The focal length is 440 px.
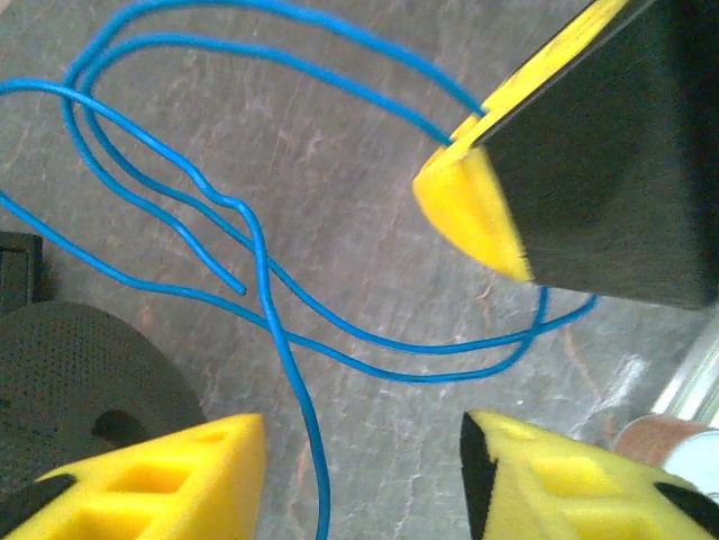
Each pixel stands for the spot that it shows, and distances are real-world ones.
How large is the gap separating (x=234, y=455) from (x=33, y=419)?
185 millimetres

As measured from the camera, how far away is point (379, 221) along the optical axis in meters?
0.365

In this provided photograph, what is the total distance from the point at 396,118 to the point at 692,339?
0.285m

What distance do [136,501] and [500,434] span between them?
5.9 centimetres

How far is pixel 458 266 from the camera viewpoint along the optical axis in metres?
0.351

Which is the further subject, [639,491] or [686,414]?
[686,414]

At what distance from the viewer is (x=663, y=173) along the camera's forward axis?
7.4cm

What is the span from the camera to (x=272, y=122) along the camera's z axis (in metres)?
0.394

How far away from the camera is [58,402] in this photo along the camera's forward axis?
0.225m

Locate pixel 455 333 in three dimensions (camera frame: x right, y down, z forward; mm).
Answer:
(78, 48, 341)

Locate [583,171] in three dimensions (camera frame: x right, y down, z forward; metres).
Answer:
(0.042, -0.018, 0.080)

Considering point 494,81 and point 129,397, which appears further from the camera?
point 494,81

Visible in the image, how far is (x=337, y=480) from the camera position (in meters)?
0.332

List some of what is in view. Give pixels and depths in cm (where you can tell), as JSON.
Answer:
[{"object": "blue cable", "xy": [260, 254]}, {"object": "tabletop", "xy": [372, 226], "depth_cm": 36.5}]

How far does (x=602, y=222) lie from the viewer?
8.4 cm

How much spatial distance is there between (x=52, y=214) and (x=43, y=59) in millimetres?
166

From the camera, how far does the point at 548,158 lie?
0.270ft

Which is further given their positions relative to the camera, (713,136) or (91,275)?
(91,275)
